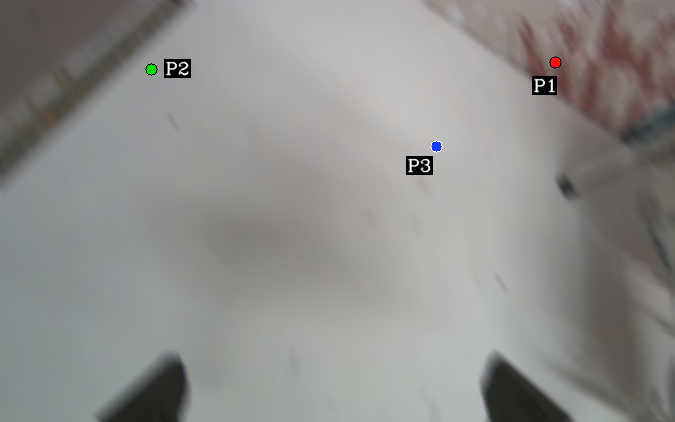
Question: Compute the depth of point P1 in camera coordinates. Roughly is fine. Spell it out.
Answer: Thirty-nine centimetres.

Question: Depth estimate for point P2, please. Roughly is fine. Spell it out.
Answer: Twenty-one centimetres.

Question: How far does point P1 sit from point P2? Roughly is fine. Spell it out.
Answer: Forty-six centimetres.

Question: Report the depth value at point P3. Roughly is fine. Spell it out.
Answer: Twenty-eight centimetres.

